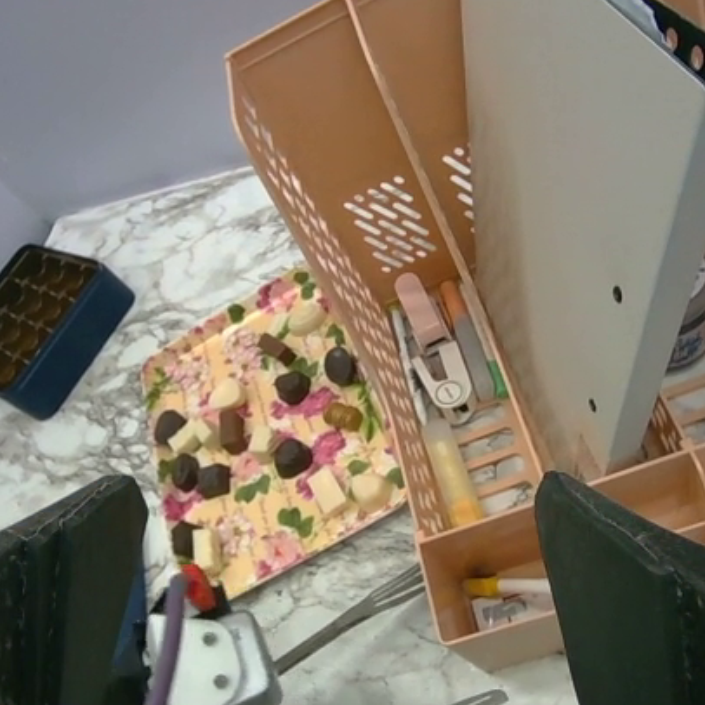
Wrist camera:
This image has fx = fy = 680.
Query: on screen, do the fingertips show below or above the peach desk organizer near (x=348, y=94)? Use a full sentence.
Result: The fingertips appear below the peach desk organizer near (x=348, y=94) in the image.
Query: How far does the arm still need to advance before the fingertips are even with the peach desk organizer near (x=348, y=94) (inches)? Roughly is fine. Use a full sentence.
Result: The peach desk organizer lies ahead of the gripper tips, along the gripper axis, by 14 in.
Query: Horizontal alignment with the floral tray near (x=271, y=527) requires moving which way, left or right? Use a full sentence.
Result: Relative to the end effector, the floral tray falls on the left.
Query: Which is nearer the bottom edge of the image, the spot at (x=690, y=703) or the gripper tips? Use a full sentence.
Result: The spot at (x=690, y=703) is nearer the bottom of the image than the gripper tips.
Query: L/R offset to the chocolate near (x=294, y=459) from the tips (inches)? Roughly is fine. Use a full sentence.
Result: The TCP must translate sideways to align with the chocolate near (x=294, y=459), by 2 in left.
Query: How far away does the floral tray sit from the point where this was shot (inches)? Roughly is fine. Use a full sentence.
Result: The distance between the camera and the floral tray comes out to 22 in.
